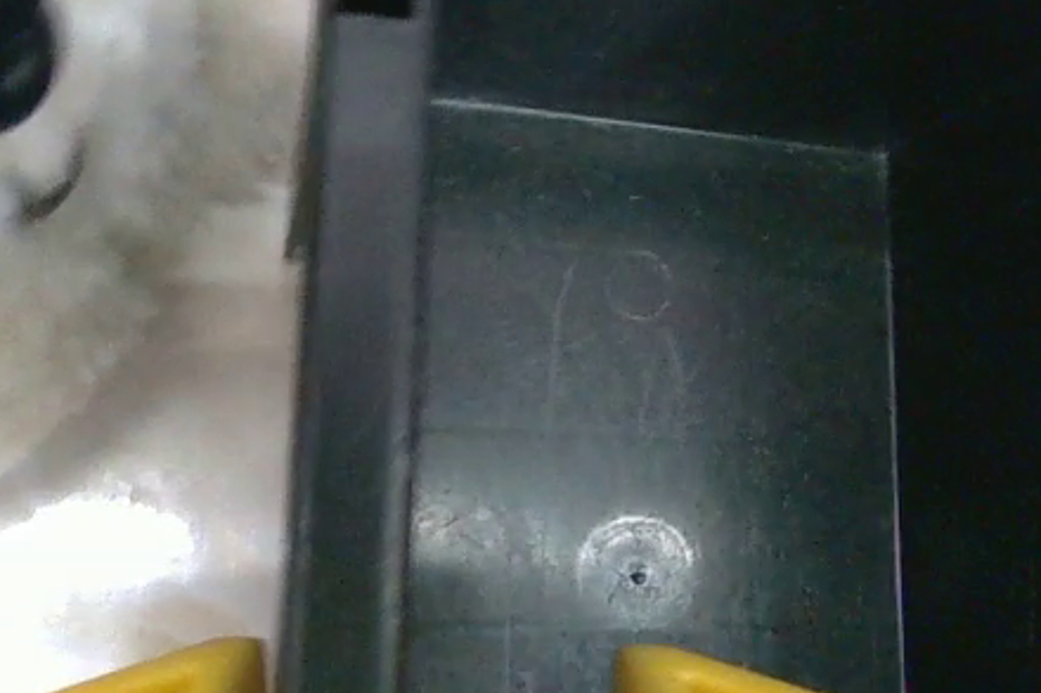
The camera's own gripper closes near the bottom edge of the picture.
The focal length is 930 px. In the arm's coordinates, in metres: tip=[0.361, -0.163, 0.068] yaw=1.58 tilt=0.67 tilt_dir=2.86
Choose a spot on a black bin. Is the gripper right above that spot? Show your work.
Black bin: pixel (751, 211)
Where the gripper would land: (363, 625)
Gap right in the picture ≈ 0.067 m
Gap up in the picture ≈ 0.071 m
Picture right, in the arm's axes = (cos(yaw), sin(yaw)) = (cos(1.58), sin(1.58)) = (-0.009, 1.000)
Picture up, in the arm's axes = (-sin(yaw), cos(yaw)) = (-1.000, -0.009)
Move = gap right · picture right + gap up · picture up = 0.067 · (-0.009, 1.000) + 0.071 · (-1.000, -0.009) = (-0.072, 0.066) m
Target = tip + move = (0.361, -0.163) + (-0.072, 0.066) = (0.289, -0.097) m
Length of the move = √((-0.072)² + 0.066²) = 0.098 m
Lined up (within 0.02 m)? 0.098 ≥ 0.02, so no
